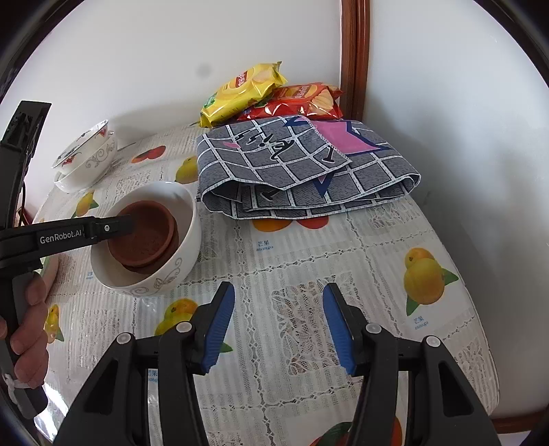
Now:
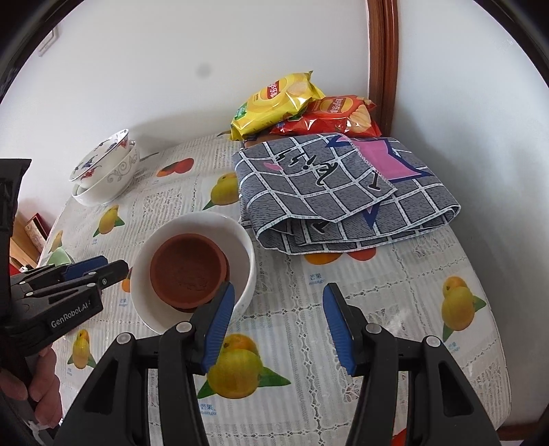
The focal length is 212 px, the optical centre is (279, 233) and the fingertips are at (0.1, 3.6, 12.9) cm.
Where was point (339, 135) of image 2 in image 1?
[298, 116]
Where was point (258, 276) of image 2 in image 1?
[206, 242]
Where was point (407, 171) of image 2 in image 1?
[365, 146]
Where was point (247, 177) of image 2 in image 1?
[203, 152]
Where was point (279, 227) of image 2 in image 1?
[228, 195]
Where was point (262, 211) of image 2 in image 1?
[209, 177]
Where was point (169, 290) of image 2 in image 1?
[123, 252]
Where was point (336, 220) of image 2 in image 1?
[285, 188]
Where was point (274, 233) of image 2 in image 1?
[223, 200]
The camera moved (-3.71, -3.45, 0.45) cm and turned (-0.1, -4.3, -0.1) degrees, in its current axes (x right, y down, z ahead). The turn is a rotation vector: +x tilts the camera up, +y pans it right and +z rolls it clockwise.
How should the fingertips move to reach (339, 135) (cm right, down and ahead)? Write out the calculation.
In image 1: (298, 116)
Lens distortion: too large to triangulate
Depth by eye ≈ 27.9 cm
Right of the camera ≈ 8.9 cm
Down from the camera ≈ -14.5 cm
Offset = (right, down, depth) - fingertips = (8.9, -14.5, 27.9) - (0.1, 3.6, 12.9) = (8.8, -18.1, 15.0) cm
Would the fingertips close on that exact spot? no
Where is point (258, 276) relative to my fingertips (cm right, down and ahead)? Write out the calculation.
In image 1: (206, 242)
Lens distortion: small
With the camera's turn undone = (206, 242) rotated by (0.1, 4.3, 0.1) degrees = (223, 241)
Disparity in x = 223 - 258 = -35 px
Pixels from centre = 223 - 279 = -56 px
Depth = (focal length * move right - pixels from centre * move ahead) / disparity = (212 * (-3.71) - (-56) * 0.45) / (-35) = (-786.52 - (-25.2)) / (-35) = -761.32 / (-35) = 21.8 cm
Right of the camera = (x - centre x) * depth / focal length = (258 - 279) * 21.8 / 212 = -2.2 cm
Down from the camera = (y - centre y) * depth / focal length = (276 - 233) * 21.8 / 212 = 4.4 cm
Offset = (right, down, depth) - fingertips = (-2.2, 4.4, 21.8) - (0.1, 3.6, 12.9) = (-2.3, 0.8, 8.9) cm
Would the fingertips close on that exact spot? no
